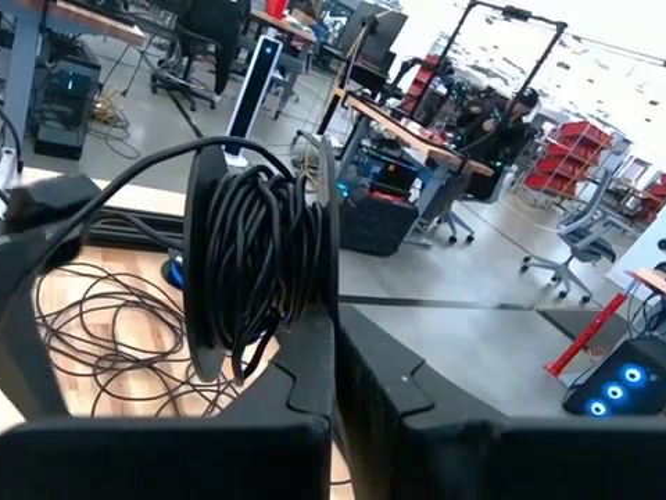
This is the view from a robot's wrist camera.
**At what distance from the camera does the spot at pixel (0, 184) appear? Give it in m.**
about 0.51m

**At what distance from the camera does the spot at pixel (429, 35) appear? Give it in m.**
about 3.94m

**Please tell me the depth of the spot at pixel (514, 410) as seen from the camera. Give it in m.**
about 2.22m

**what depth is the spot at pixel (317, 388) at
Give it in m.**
about 0.06m

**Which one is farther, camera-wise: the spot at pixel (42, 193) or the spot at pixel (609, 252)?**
the spot at pixel (609, 252)

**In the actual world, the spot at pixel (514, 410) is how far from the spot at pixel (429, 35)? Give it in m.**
about 3.13m

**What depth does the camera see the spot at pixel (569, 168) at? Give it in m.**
about 5.06m

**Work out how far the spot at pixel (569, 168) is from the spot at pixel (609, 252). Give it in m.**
about 1.44m

